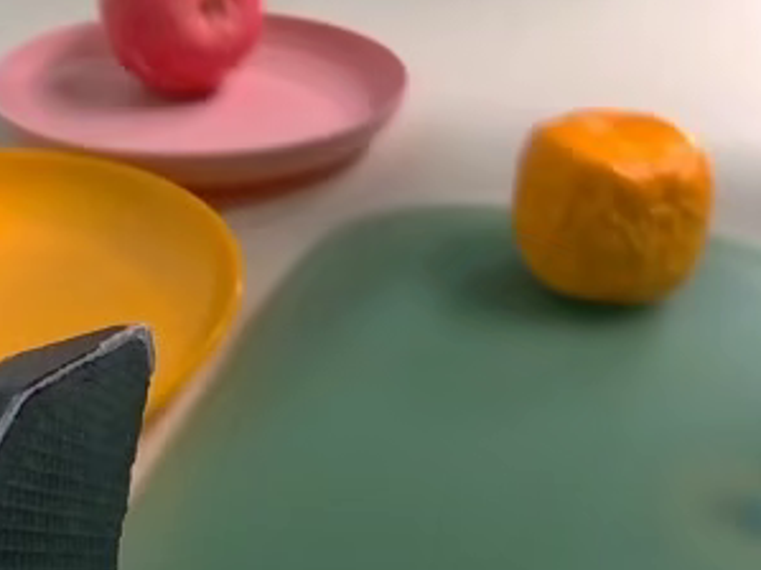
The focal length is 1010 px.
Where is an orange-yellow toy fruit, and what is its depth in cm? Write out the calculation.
Location: (617, 187)
Edge pixels: (516, 197), (708, 216)
Apparent span = √((708 - 516)² + (216 - 197)²) = 193 px
Real span ≈ 6.4 cm
Distance = focal length × real span / apparent span = 1010 × 6.4 / 193 = 33.5 cm
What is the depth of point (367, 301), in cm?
34.3
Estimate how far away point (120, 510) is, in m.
0.09
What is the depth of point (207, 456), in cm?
27.4
